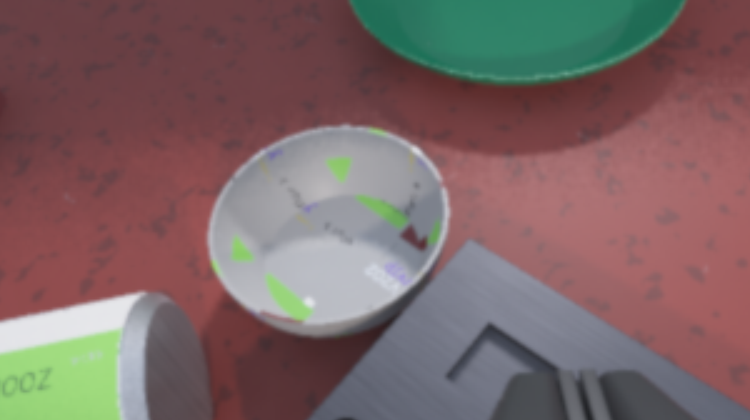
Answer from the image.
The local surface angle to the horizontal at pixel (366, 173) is 60°.
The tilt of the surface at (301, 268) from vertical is 90°.
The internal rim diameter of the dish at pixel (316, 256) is 0.09m.
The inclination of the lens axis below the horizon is 53°.
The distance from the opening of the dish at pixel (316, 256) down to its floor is 0.03m.
